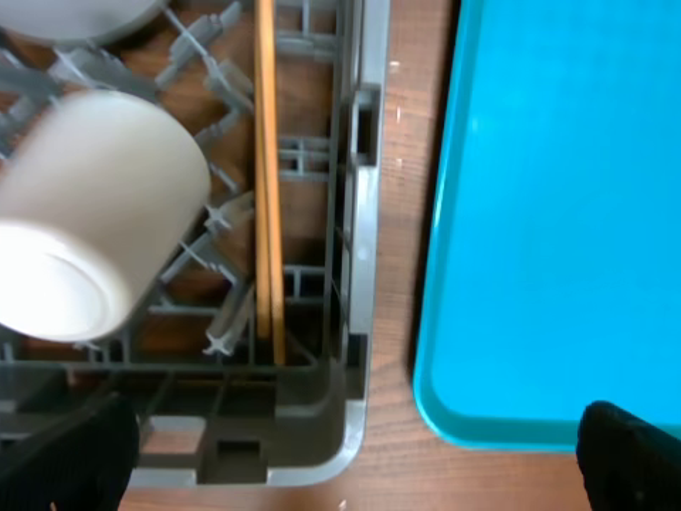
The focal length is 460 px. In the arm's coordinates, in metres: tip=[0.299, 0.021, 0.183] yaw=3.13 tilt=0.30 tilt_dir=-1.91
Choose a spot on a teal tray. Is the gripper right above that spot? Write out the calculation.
Teal tray: pixel (619, 274)
Going straight down, the gripper lands at: (329, 265)
Offset right in the image ≈ 0.191 m
Offset up in the image ≈ -0.013 m
Image right, in the arm's axes = (cos(yaw), sin(yaw)) = (cos(3.13), sin(3.13)) = (-1.000, 0.012)
Image up, in the arm's axes = (-sin(yaw), cos(yaw)) = (-0.012, -1.000)
Move = offset right × image right + offset up × image up = 0.191 × (-1.000, 0.012) + (-0.013) × (-0.012, -1.000) = (-0.191, 0.015) m
Target = tip + move = (0.299, 0.021) + (-0.191, 0.015) = (0.108, 0.036) m
Length of the move = √((-0.191)² + 0.015²) = 0.192 m
Lined up (within 0.02 m)? 0.192 ≥ 0.02, so no
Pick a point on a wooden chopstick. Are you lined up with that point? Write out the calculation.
Wooden chopstick: pixel (266, 63)
Going straight down, the gripper lands at: (329, 265)
Offset right in the image ≈ -0.031 m
Offset up in the image ≈ 0.103 m
Image right, in the arm's axes = (cos(yaw), sin(yaw)) = (cos(3.13), sin(3.13)) = (-1.000, 0.012)
Image up, in the arm's axes = (-sin(yaw), cos(yaw)) = (-0.012, -1.000)
Move = offset right × image right + offset up × image up = -0.031 × (-1.000, 0.012) + 0.103 × (-0.012, -1.000) = (0.030, -0.103) m
Target = tip + move = (0.299, 0.021) + (0.030, -0.103) = (0.329, -0.082) m
Length of the move = √(0.030² + (-0.103)²) = 0.107 m
Lined up (within 0.02 m)? 0.107 ≥ 0.02, so no
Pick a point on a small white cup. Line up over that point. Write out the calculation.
Small white cup: pixel (82, 215)
Going straight down, the gripper lands at: (329, 265)
Offset right in the image ≈ -0.084 m
Offset up in the image ≈ 0.036 m
Image right, in the arm's axes = (cos(yaw), sin(yaw)) = (cos(3.13), sin(3.13)) = (-1.000, 0.012)
Image up, in the arm's axes = (-sin(yaw), cos(yaw)) = (-0.012, -1.000)
Move = offset right × image right + offset up × image up = -0.084 × (-1.000, 0.012) + 0.036 × (-0.012, -1.000) = (0.084, -0.037) m
Target = tip + move = (0.299, 0.021) + (0.084, -0.037) = (0.383, -0.016) m
Length of the move = √(0.084² + (-0.037)²) = 0.092 m
Lined up before moving (within 0.02 m)? 0.092 ≥ 0.02, so no
